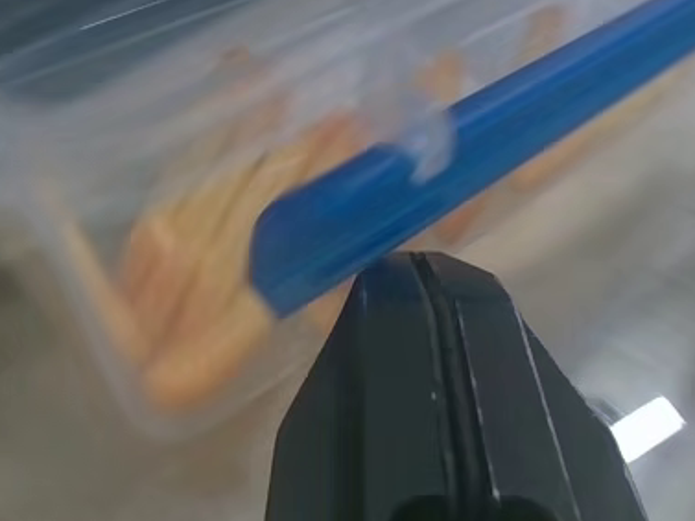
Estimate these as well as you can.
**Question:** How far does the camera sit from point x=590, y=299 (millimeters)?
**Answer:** Roughly 172 millimeters.

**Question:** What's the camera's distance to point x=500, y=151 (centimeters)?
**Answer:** Roughly 9.7 centimeters.

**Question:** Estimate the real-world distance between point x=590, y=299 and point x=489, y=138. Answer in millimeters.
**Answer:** Roughly 90 millimeters.

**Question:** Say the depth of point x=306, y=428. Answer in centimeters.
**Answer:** Roughly 6.7 centimeters.

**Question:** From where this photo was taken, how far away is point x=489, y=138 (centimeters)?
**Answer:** Roughly 9.5 centimeters.

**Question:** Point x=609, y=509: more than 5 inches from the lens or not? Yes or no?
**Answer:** No.

